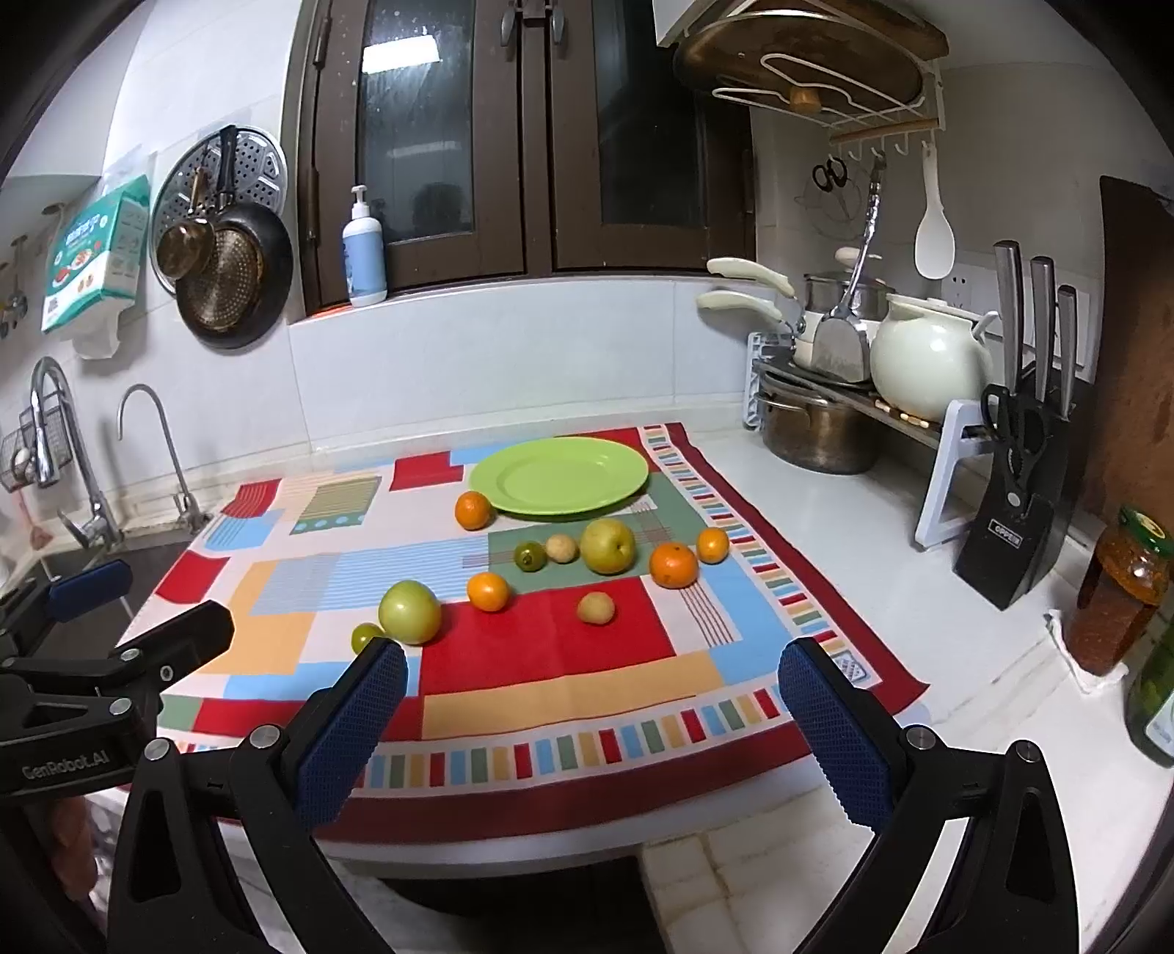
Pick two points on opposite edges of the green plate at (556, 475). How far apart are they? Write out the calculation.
Real size ~ 21.9 cm
Opposite edges: (470, 486), (647, 466)
Size in pixels = sqrt((647 - 470)**2 + (486 - 466)**2) = 178 px
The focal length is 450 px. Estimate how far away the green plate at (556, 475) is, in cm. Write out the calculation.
Depth = focal length * real size / size in pixels = 450 * 21.9 / 178 = 55.4 cm
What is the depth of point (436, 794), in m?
0.21
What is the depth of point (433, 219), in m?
0.56
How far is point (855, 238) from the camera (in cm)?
51.3
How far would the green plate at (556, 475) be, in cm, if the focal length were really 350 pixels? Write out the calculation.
Depth = focal length * real size / size in pixels = 350 * 21.9 / 178 = 43.1 cm
